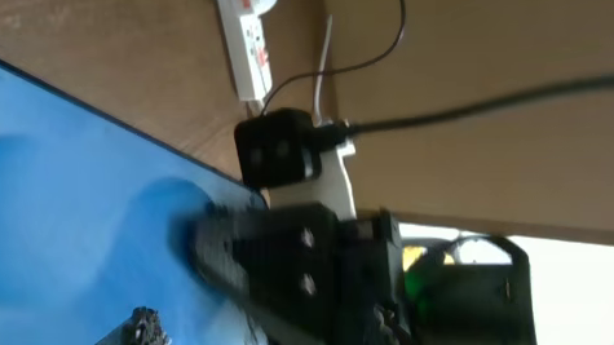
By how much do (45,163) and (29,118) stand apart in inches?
0.49

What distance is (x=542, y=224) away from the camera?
35.04 inches

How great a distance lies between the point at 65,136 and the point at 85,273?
0.129ft

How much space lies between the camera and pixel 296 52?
721 millimetres

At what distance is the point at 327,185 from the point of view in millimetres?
238

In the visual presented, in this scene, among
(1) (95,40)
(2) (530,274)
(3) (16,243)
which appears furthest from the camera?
(1) (95,40)

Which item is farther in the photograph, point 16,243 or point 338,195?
point 338,195

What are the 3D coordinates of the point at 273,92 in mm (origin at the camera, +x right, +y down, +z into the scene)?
(-52, -120, 632)

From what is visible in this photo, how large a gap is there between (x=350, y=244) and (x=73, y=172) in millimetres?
133

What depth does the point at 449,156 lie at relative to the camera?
0.900 m

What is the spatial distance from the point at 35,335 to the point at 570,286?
2.711 m

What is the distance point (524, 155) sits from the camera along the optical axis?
840 millimetres

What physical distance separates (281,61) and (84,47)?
1.239 ft

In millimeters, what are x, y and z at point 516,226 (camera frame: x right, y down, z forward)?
(437, 115, 915)

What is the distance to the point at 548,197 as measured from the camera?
861 millimetres

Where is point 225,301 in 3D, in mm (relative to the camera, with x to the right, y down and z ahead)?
(-36, 57, 180)

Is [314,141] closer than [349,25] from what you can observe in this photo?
Yes

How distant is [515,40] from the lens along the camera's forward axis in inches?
29.93

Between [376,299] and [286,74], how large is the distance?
539mm

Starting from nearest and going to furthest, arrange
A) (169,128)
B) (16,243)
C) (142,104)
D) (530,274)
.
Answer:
(16,243) < (530,274) < (142,104) < (169,128)

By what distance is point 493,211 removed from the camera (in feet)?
3.013

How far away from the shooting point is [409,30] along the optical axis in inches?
32.31

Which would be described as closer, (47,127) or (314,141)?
(47,127)
